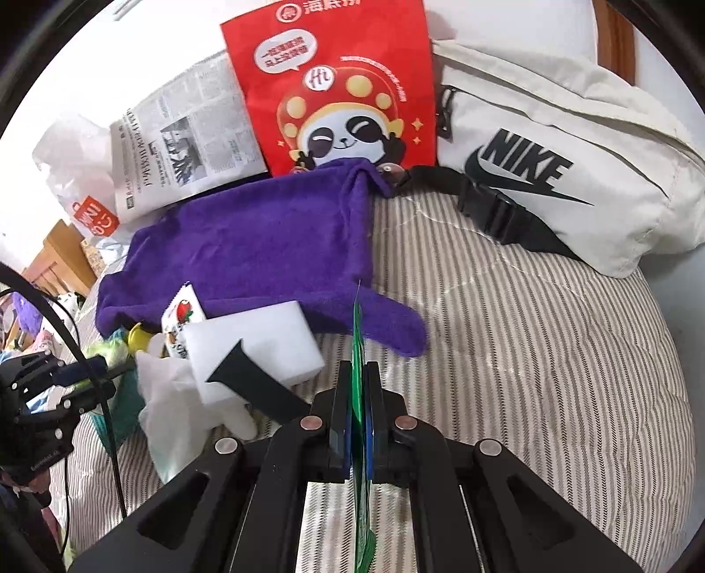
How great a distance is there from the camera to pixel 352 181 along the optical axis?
29.1 centimetres

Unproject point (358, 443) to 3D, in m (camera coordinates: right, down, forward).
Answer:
(0.000, 0.049, 0.084)

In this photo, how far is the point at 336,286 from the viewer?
186mm

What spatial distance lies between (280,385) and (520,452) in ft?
0.512

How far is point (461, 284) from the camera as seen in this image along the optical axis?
0.219 m

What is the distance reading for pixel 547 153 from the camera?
0.173 m

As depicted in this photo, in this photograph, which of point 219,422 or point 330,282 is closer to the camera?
point 219,422

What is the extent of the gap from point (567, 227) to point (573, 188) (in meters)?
0.042

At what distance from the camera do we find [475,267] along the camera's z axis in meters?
0.228

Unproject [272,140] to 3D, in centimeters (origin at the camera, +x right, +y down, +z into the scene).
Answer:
(-11.1, -20.8, 29.7)

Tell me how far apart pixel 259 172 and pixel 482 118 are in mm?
295

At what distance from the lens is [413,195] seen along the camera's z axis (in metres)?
0.309

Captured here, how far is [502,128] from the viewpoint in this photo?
198 mm

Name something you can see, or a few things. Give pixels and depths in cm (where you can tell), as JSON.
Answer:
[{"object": "black logo", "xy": [551, 176], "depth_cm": 18.2}, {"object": "white rectangular foam block", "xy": [256, 348], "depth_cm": 15.2}, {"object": "flat green sachet", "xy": [359, 353]}]

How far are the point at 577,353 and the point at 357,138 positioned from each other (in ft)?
1.051

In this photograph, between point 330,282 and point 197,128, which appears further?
point 197,128

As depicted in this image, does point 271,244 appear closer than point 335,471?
No

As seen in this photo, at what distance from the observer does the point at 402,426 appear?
2.98 inches
